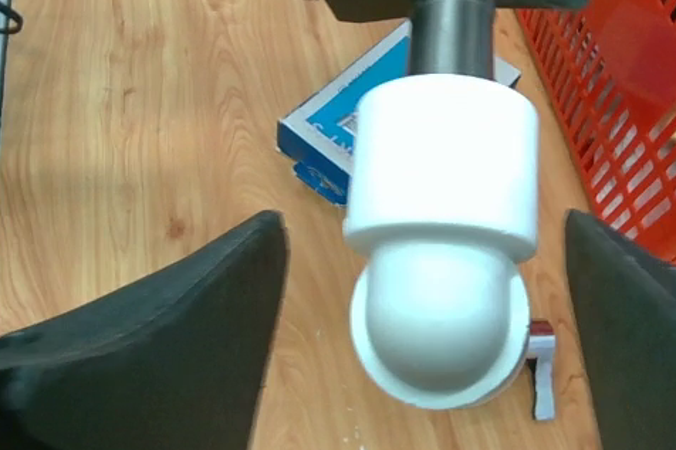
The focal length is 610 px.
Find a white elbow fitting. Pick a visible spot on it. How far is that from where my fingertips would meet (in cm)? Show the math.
Where the fingertips would meet: at (402, 229), depth ≈ 14.9 cm
White elbow fitting: at (443, 186), depth ≈ 9.9 cm
Ahead = object depth − fingertip depth = 9.9 − 14.9 = -5.0 cm
Right of the fingertips ≈ 0.9 cm
Down from the fingertips ≈ -1.3 cm
Distance = √(ahead² + right² + down²) = √((-5.0)² + 0.9² + (-1.3)²) = 5.2 cm
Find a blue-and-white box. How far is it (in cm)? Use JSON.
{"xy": [318, 129], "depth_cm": 46.2}
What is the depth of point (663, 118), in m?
0.39
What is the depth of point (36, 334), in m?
0.08
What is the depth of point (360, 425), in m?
0.38
